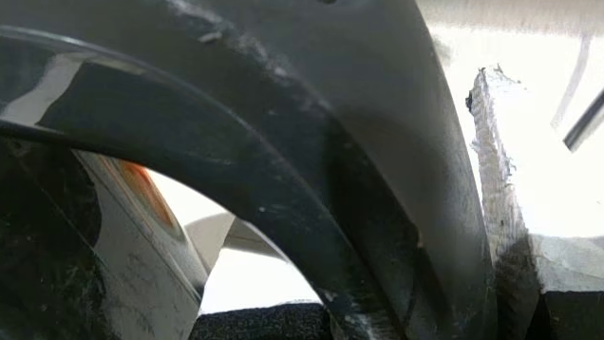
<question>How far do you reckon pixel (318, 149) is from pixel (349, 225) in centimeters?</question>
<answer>1.0 cm</answer>
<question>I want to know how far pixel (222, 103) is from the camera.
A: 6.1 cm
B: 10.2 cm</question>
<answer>A</answer>
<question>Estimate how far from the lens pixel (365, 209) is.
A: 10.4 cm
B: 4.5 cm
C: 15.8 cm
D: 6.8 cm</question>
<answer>D</answer>
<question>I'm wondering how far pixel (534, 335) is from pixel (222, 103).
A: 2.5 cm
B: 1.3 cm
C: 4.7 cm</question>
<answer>C</answer>
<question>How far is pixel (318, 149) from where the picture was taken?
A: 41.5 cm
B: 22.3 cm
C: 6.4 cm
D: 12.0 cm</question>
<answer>C</answer>
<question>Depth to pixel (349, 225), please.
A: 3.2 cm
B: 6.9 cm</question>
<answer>B</answer>
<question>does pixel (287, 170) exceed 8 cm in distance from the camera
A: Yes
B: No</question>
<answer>B</answer>
